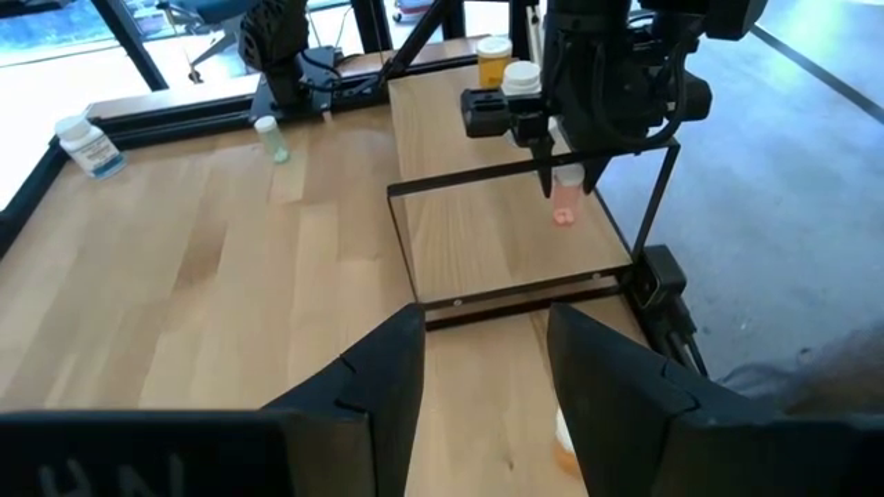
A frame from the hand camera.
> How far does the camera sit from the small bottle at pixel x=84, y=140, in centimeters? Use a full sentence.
The camera sees the small bottle at pixel x=84, y=140 at a depth of 60.9 centimeters.
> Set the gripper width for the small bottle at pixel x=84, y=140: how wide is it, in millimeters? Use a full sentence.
Width-wise, the small bottle at pixel x=84, y=140 comes in at 53 millimeters.
